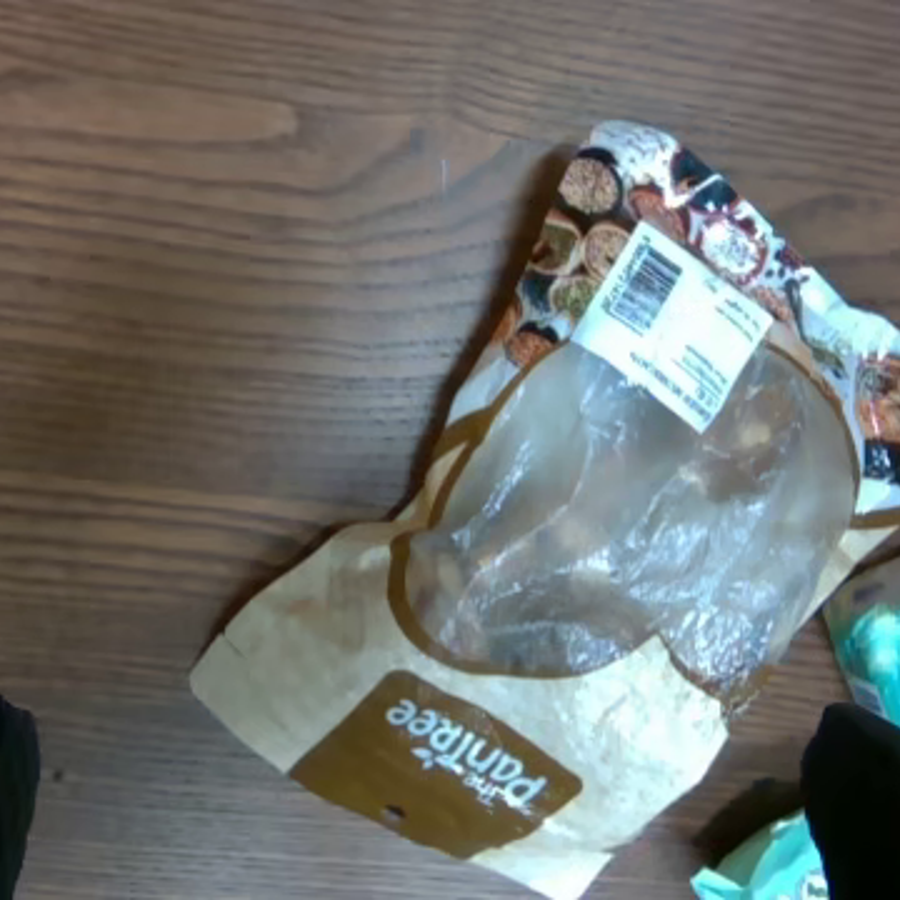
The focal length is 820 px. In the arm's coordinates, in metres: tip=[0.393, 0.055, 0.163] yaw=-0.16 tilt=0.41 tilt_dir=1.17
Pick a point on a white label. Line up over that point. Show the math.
White label: at (673, 326)
Going straight down, the gripper lands at: (358, 529)
Error right in the image ≈ 0.082 m
Error up in the image ≈ 0.061 m
Image right, in the arm's axes = (cos(yaw), sin(yaw)) = (cos(-0.16), sin(-0.16)) = (0.987, -0.159)
Image up, in the arm's axes = (-sin(yaw), cos(yaw)) = (0.159, 0.987)
Move = error right × image right + error up × image up = 0.082 × (0.987, -0.159) + 0.061 × (0.159, 0.987) = (0.091, 0.047) m
Goal = tip + move = (0.393, 0.055) + (0.091, 0.047) = (0.484, 0.102) m
Length of the move = √(0.091² + 0.047²) = 0.102 m
Lined up before moving (within 0.02 m)? 0.102 ≥ 0.02, so no
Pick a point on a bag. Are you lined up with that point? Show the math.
Bag: at (491, 671)
Going straight down, the gripper lands at: (358, 529)
Error right in the image ≈ 0.035 m
Error up in the image ≈ -0.033 m
Image right, in the arm's axes = (cos(yaw), sin(yaw)) = (cos(-0.16), sin(-0.16)) = (0.987, -0.159)
Image up, in the arm's axes = (-sin(yaw), cos(yaw)) = (0.159, 0.987)
Move = error right × image right + error up × image up = 0.035 × (0.987, -0.159) + (-0.033) × (0.159, 0.987) = (0.029, -0.038) m
Goal = tip + move = (0.393, 0.055) + (0.029, -0.038) = (0.422, 0.017) m
Length of the move = √(0.029² + (-0.038)²) = 0.048 m
Lined up (within 0.02 m)? 0.048 ≥ 0.02, so no
